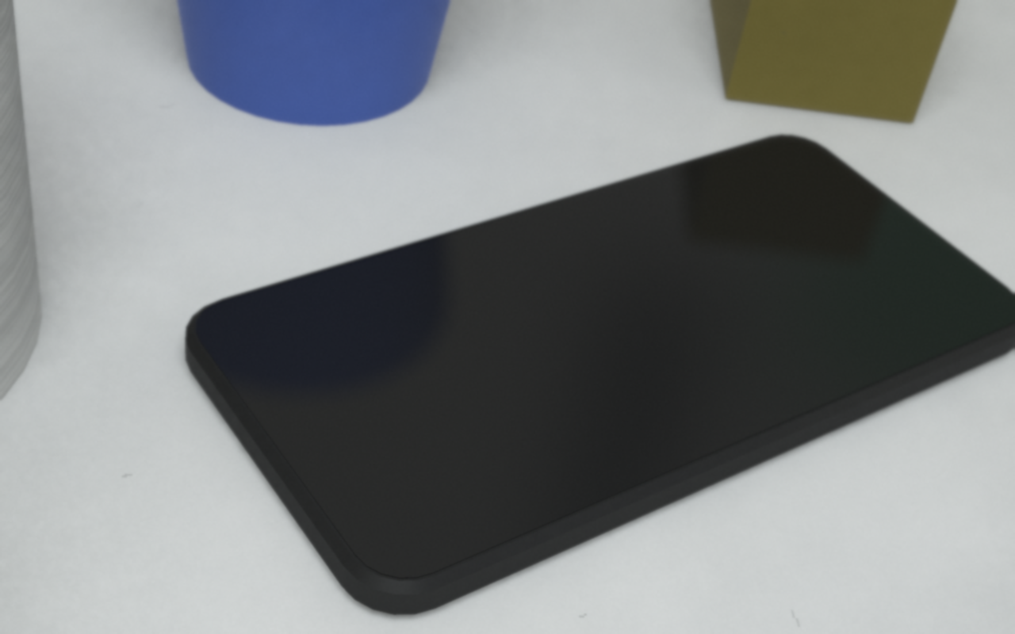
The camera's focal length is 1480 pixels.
measured depth of pixel 220,316 - 0.272 m
the phone near 584,361 z distance from camera - 0.276 m
depth separation pixel 669,403 to pixel 953,32 - 0.146 m
which nearer pixel 515,540 vs pixel 308,11 - pixel 515,540
pixel 705,435 distance from lens - 0.265 m
pixel 410,262 distance to camera - 0.291 m
straight-line distance the phone near 584,361 to pixel 705,435 - 0.027 m
